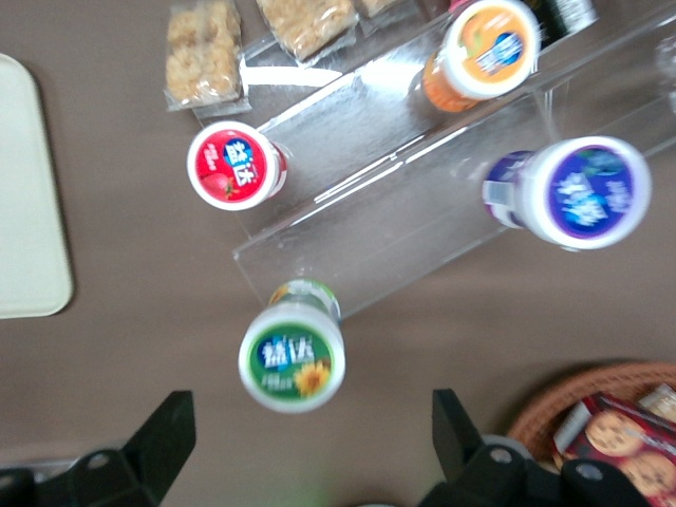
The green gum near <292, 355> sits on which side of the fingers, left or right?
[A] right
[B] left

[B] left

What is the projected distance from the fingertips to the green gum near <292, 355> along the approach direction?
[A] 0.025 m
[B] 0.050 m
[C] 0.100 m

[B] 0.050 m

